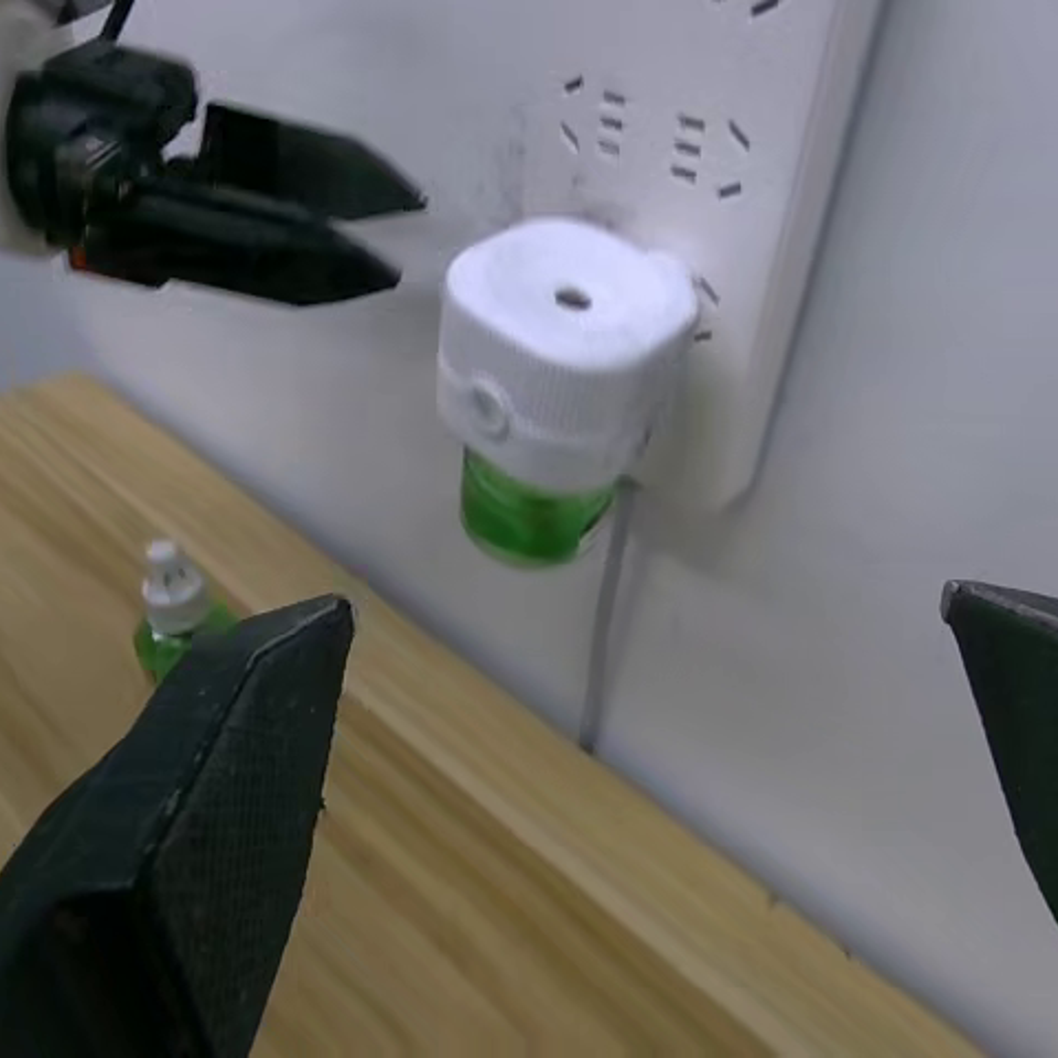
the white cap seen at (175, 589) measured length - 0.041 m
